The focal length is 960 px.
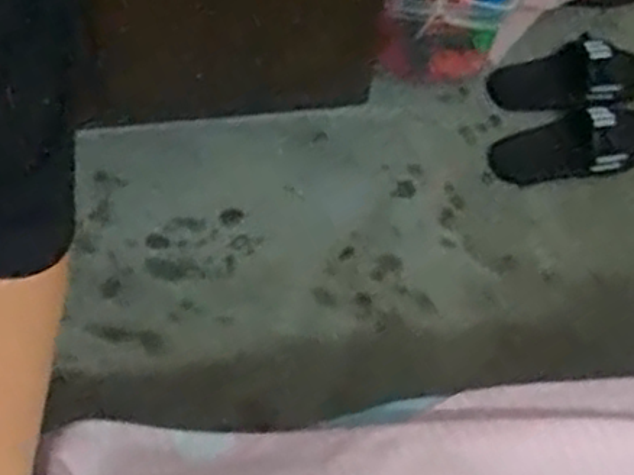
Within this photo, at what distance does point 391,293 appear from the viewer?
1.295m

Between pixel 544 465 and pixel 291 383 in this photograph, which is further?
pixel 291 383

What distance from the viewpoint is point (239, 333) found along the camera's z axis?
1.252m

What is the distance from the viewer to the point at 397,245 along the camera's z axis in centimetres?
133.6

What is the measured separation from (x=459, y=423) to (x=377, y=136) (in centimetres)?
84.4

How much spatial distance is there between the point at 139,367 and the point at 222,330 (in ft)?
0.398

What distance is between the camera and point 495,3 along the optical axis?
1.369m

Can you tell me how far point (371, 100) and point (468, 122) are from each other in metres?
0.149

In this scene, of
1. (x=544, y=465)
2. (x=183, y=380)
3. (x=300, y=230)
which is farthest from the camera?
(x=300, y=230)

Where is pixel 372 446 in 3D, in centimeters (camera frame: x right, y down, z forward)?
(3.7, 13.7, 62.5)

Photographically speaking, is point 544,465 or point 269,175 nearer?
point 544,465

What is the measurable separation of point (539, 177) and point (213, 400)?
1.926 ft

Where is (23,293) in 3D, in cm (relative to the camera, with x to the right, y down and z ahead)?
(-12.0, 2.3, 39.2)

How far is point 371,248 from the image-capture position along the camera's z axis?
132.9cm

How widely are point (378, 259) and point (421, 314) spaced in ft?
0.324

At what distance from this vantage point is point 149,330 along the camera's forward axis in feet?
4.010

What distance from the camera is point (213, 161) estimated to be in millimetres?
1355

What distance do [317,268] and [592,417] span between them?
0.697 m

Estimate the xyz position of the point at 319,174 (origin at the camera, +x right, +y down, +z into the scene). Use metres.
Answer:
(0.003, -0.090, 1.377)

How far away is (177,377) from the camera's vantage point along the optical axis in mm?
1198

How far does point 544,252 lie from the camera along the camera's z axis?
1.348 metres

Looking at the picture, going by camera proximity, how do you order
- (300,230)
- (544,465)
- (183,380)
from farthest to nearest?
(300,230)
(183,380)
(544,465)

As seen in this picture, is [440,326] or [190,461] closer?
[190,461]
